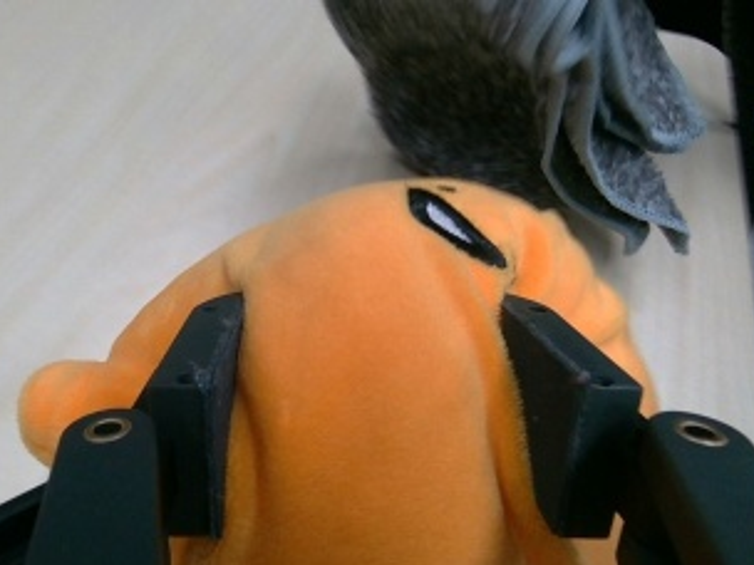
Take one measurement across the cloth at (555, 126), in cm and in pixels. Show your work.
Actual size ~ 12.1 cm
Edges: (383, 126), (703, 126)
Size in the image = 703 - 383 = 320 px
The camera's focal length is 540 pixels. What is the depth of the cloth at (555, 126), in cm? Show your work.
Depth = focal length * actual size / size in the image = 540 * 12.1 / 320 = 20.4 cm
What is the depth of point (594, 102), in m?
0.176
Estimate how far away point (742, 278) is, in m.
0.237
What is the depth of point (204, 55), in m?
0.326
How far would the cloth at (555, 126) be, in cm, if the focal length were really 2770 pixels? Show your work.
Depth = focal length * actual size / size in the image = 2770 * 12.1 / 320 = 104.7 cm
